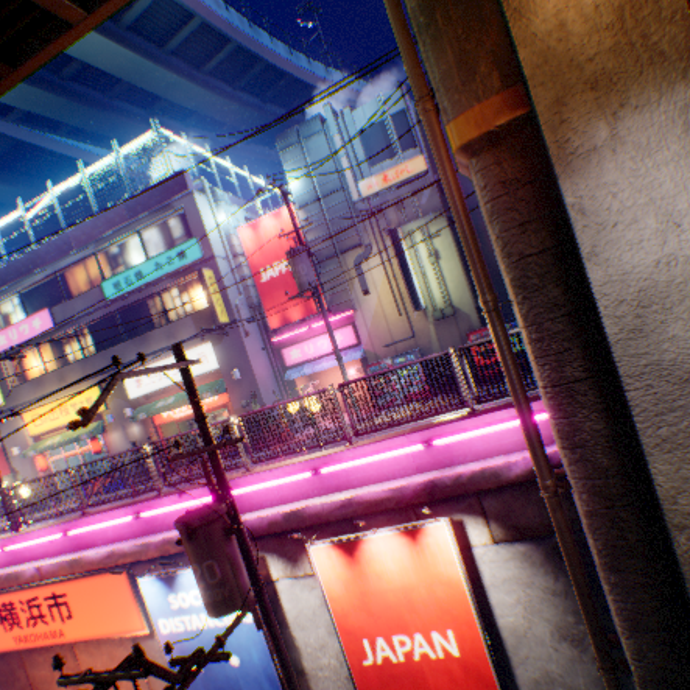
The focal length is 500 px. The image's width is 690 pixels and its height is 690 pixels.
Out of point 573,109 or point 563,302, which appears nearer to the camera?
point 573,109

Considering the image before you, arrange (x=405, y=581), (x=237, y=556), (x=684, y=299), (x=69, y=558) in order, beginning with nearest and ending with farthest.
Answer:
(x=684, y=299) < (x=237, y=556) < (x=405, y=581) < (x=69, y=558)

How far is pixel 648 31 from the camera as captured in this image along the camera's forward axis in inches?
211

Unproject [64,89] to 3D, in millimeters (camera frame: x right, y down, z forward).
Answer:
(-17390, -15684, 30976)

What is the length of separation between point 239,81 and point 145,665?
40.6 metres

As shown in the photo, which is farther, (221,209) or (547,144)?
(221,209)

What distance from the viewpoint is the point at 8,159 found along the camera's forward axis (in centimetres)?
3916

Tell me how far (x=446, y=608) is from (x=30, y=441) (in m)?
25.9

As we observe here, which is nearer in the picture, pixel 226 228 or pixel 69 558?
pixel 69 558

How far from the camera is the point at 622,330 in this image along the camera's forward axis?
5581 millimetres

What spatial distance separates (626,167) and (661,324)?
1.68 metres

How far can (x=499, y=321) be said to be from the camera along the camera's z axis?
663 cm

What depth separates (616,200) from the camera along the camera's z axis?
5520 millimetres

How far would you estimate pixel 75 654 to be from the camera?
11.9 meters

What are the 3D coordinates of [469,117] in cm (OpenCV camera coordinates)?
(146, -269, 621)

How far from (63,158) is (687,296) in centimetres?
4807

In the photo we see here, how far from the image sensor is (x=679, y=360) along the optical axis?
5451 mm

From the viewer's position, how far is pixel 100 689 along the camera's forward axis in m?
5.27

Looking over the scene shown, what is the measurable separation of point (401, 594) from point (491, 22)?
854 cm

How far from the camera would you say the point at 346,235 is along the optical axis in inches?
855

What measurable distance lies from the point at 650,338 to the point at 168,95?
3638cm

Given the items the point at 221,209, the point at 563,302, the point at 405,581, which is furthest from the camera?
the point at 221,209

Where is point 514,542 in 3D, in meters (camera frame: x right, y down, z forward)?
(2.96, 3.49, 8.71)
